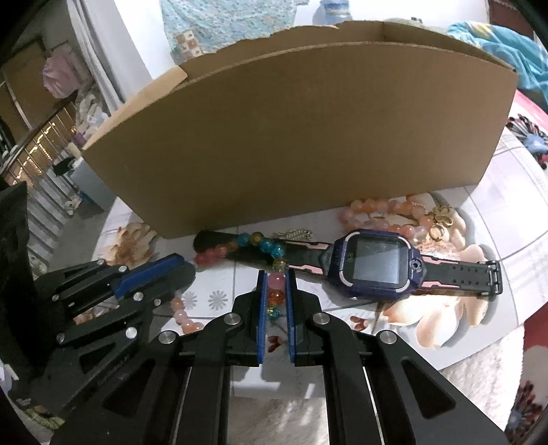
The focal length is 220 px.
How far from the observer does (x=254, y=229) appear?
157mm

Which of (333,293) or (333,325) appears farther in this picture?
(333,293)

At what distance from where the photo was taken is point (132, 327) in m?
0.075

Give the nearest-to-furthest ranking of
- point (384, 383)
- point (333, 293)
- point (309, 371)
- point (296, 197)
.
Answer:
point (384, 383) < point (309, 371) < point (333, 293) < point (296, 197)

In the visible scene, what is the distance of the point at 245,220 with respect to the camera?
15.6cm

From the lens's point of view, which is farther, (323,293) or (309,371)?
(323,293)

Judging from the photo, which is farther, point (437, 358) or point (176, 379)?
point (437, 358)

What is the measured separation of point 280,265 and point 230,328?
6.5 cm

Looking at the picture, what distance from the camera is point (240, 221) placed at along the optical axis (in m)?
0.157

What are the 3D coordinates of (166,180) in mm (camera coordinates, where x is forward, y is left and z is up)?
(118, 66, 26)

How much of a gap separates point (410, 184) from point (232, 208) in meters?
0.127

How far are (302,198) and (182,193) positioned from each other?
79 millimetres

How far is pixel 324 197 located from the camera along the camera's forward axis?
13.9cm

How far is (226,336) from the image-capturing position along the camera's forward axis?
64mm

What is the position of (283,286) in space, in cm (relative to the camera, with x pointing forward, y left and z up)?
(11.5, -0.5, -3.5)

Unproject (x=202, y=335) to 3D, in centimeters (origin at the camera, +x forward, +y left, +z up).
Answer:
(6.1, 2.4, -3.7)

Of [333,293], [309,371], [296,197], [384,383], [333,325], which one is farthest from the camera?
[296,197]

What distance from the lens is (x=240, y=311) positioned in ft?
0.258

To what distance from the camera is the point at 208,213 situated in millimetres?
148

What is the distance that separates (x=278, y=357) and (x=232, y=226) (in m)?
0.099

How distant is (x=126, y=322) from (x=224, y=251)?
8.1cm

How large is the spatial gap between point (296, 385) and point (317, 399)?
0.047ft

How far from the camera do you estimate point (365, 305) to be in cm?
10.8
